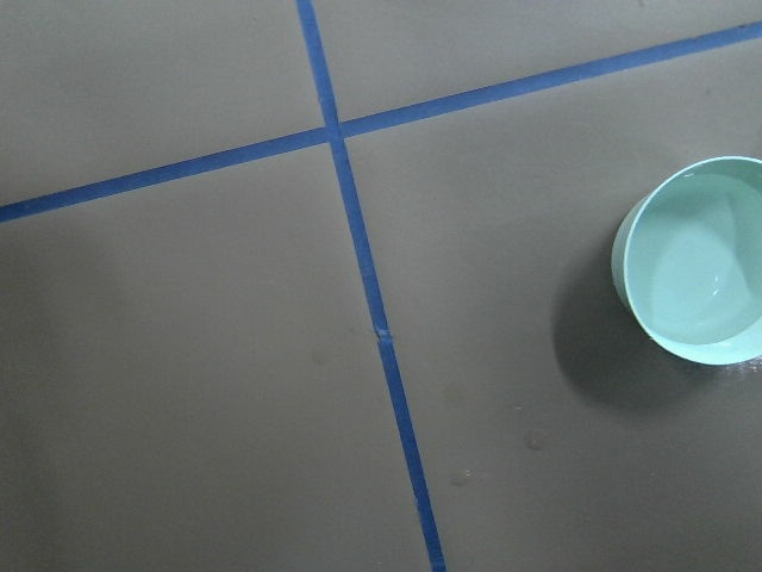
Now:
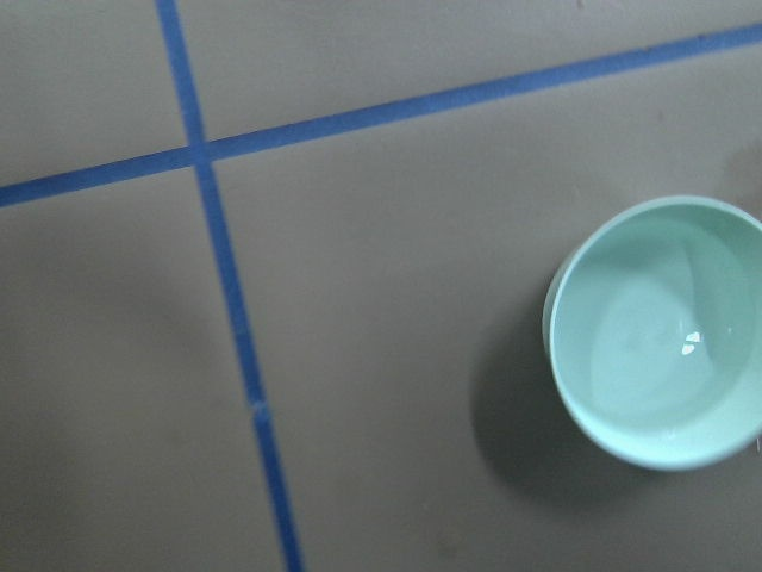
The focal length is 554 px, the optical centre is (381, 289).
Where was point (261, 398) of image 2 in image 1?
[385, 326]
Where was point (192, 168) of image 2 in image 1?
[328, 144]
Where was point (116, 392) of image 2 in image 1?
[270, 324]
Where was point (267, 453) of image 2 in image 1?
[389, 371]
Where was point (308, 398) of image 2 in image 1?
[422, 327]
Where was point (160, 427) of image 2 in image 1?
[305, 351]
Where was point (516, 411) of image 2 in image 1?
[589, 336]
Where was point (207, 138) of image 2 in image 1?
[340, 120]
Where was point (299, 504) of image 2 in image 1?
[415, 412]
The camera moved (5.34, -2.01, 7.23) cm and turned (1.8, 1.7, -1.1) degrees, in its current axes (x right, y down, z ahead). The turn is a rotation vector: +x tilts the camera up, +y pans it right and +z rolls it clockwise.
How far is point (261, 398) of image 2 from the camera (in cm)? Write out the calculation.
In image 1: (385, 326)
Lens distortion: small
With the camera's turn undone = (385, 326) rotated by (-1.8, -1.7, 1.1) degrees = (368, 343)
Parallax in x = 368 - 261 = 107 px
Pixels from centre = 368 - 381 = -13 px
Depth = (focal length * move right - pixels from centre * move ahead) / parallax = (554 * 5.34 - (-13) * 7.23) / 107 = (2958.36 - (-93.99)) / 107 = 3052.35 / 107 = 28.5 cm
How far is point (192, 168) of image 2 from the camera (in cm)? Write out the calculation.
In image 1: (328, 144)
Lens distortion: small
With the camera's turn undone = (328, 144) rotated by (-1.8, -1.7, 1.1) degrees = (314, 161)
Parallax in x = 314 - 192 = 122 px
Pixels from centre = 314 - 381 = -67 px
Depth = (focal length * move right - pixels from centre * move ahead) / parallax = (554 * 5.34 - (-67) * 7.23) / 122 = (2958.36 - (-484.41)) / 122 = 3442.77 / 122 = 28.2 cm
